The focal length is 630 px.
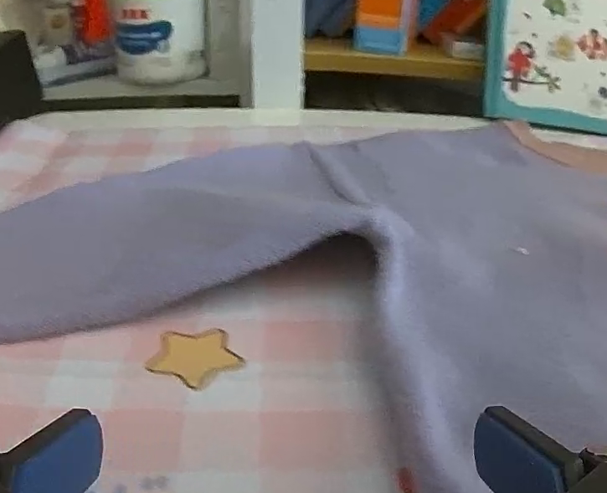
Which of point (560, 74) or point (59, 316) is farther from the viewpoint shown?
point (560, 74)

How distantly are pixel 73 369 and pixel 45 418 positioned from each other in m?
0.027

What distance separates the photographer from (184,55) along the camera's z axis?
53.9cm

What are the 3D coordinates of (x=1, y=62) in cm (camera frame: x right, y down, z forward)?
(-24.3, -15.0, 44.8)

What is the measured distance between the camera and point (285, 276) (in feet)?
0.912

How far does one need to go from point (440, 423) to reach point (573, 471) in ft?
0.304

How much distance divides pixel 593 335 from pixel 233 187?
0.201 metres

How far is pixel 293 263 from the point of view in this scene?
0.940 ft

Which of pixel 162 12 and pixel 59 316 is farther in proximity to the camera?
pixel 162 12

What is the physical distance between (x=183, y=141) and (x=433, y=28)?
271 millimetres

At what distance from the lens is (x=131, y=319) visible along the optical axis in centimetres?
24.6

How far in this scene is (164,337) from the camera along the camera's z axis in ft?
0.777

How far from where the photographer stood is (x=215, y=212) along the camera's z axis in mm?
289

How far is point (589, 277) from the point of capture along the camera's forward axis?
268 mm

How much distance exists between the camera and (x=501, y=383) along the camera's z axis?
206 millimetres

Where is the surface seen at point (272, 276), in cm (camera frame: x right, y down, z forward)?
(-1.4, 1.3, 27.8)
